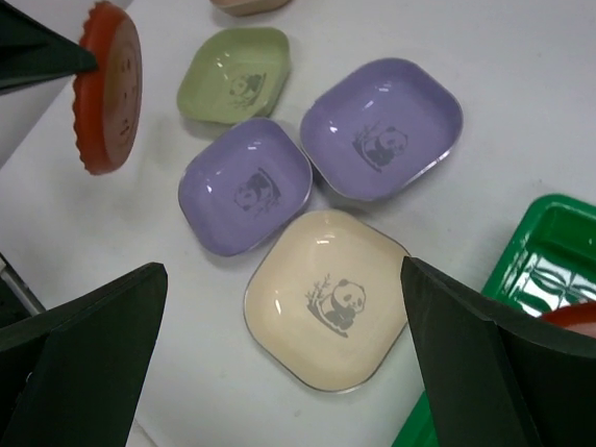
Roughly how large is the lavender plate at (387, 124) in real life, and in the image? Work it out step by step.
Actual span ≈ 14.3 cm
Edge pixels: (321, 171), (440, 84)
Span in pixels = √((440 - 321)² + (171 - 84)²) = 147 px
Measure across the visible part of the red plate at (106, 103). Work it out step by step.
Actual span ≈ 15.5 cm
Edge pixels: (104, 173), (111, 4)
Span in pixels = √((111 - 104)² + (173 - 4)²) = 169 px
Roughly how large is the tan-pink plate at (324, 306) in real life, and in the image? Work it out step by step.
Actual span ≈ 14.7 cm
Edge pixels: (286, 367), (375, 230)
Span in pixels = √((375 - 286)² + (367 - 230)²) = 163 px
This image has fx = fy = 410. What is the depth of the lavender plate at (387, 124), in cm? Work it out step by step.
Distance from the camera = focal length × actual span / span in pixels = 410 × 14.3 / 147 = 39.9 cm
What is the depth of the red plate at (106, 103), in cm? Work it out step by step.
Distance from the camera = focal length × actual span / span in pixels = 410 × 15.5 / 169 = 37.6 cm
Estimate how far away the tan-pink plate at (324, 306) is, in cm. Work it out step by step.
Distance from the camera = focal length × actual span / span in pixels = 410 × 14.7 / 163 = 37.0 cm
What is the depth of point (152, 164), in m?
0.549
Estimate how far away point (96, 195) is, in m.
0.568
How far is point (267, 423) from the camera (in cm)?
37.2
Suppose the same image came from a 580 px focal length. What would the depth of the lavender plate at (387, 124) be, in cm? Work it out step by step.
Distance from the camera = focal length × actual span / span in pixels = 580 × 14.3 / 147 = 56.4 cm
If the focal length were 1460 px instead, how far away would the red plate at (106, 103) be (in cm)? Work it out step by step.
Distance from the camera = focal length × actual span / span in pixels = 1460 × 15.5 / 169 = 133.9 cm
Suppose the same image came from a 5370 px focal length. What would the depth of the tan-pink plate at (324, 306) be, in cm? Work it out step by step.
Distance from the camera = focal length × actual span / span in pixels = 5370 × 14.7 / 163 = 484.3 cm
